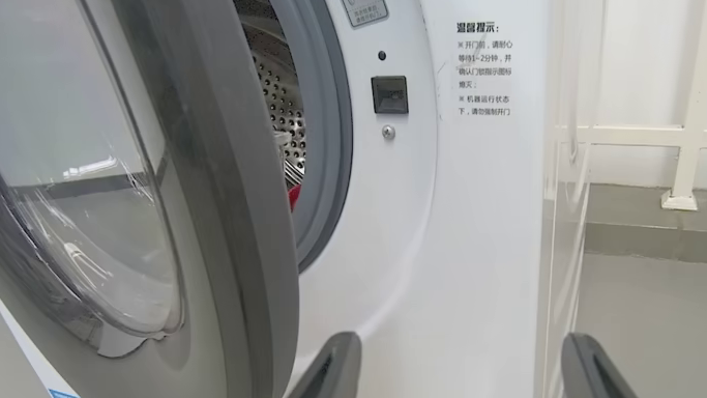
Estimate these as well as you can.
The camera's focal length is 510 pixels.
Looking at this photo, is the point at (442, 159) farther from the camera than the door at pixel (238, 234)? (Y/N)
Y.
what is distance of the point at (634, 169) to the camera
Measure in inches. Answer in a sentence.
In this image, the depth of the point at (634, 169) is roughly 49.0 in.
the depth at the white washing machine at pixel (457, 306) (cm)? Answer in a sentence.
The z-distance from the camera to the white washing machine at pixel (457, 306) is 34.5 cm.
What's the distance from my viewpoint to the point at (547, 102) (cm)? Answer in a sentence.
The estimated depth of the point at (547, 102) from the camera is 28.2 cm.
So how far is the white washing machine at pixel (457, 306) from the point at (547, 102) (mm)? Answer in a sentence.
Measured point to point, the white washing machine at pixel (457, 306) and the point at (547, 102) are 147 mm apart.
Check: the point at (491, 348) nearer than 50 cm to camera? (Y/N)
Y.
